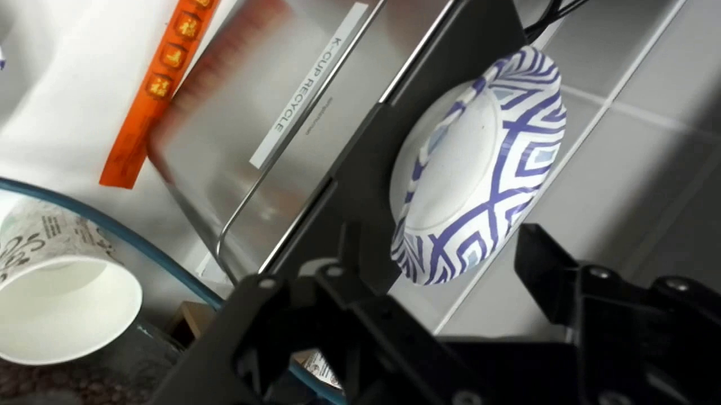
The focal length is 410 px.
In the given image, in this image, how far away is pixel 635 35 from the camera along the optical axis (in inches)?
17.07

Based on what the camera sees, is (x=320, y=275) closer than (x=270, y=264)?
Yes

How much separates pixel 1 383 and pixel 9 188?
5.17 inches

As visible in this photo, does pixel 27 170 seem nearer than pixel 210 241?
No

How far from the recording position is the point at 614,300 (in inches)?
4.05

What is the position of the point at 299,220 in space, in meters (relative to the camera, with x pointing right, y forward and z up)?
(-0.035, 0.225, -0.009)

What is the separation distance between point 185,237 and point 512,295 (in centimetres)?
38.1

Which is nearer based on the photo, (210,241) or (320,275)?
(320,275)

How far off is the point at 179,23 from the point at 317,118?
6.95 inches

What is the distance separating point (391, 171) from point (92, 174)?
266 mm

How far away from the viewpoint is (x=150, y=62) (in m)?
0.333

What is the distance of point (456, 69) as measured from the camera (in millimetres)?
231

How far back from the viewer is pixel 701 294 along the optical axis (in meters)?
0.110

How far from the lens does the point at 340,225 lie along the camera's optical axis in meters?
0.240

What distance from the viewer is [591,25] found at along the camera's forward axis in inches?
18.42

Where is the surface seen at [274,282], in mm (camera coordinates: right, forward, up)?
(-25, 116, -22)

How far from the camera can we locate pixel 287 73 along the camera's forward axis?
0.269 m
